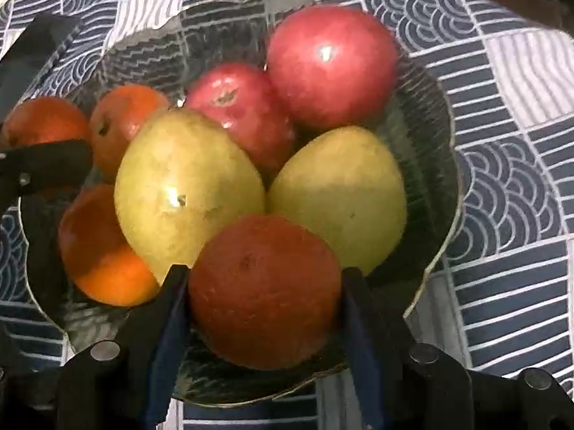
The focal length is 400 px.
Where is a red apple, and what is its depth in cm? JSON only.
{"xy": [332, 59], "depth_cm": 17.8}
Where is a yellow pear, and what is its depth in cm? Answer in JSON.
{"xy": [343, 187], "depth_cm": 15.8}
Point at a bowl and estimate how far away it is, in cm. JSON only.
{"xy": [214, 33], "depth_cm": 29.6}
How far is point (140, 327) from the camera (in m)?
0.08
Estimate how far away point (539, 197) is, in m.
0.18
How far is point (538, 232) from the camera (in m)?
0.17
